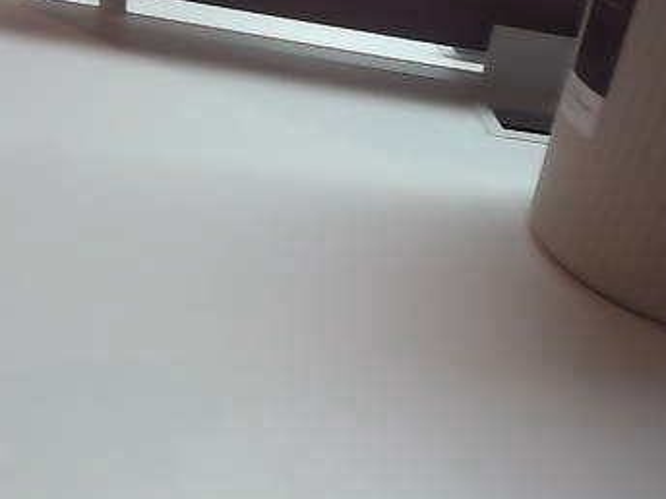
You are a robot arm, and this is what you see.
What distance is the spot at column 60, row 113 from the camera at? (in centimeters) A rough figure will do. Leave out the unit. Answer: 55
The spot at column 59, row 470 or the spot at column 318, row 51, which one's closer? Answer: spot at column 59, row 470
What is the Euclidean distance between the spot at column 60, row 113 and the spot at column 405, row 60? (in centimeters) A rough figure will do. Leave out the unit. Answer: 34
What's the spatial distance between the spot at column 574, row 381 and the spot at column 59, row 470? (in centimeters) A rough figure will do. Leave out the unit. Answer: 23
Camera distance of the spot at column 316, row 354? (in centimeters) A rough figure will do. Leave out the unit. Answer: 38
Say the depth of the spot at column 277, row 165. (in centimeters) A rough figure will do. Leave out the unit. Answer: 55
